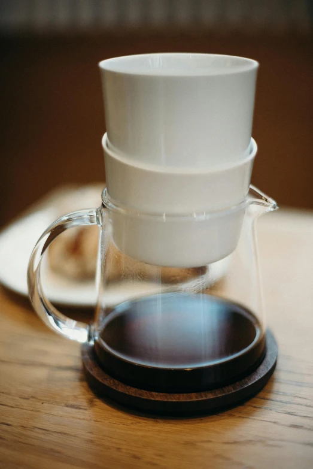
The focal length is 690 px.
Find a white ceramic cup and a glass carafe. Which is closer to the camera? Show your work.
White ceramic cup: pixel (179, 108), depth ≈ 33.4 cm
Glass carafe: pixel (170, 295), depth ≈ 42.1 cm
Comparison: 33.4 < 42.1
Closer to the camera: white ceramic cup
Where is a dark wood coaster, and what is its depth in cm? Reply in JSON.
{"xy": [180, 399], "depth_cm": 37.5}
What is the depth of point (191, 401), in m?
0.374
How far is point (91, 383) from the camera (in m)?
0.405
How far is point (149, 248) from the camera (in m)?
0.364
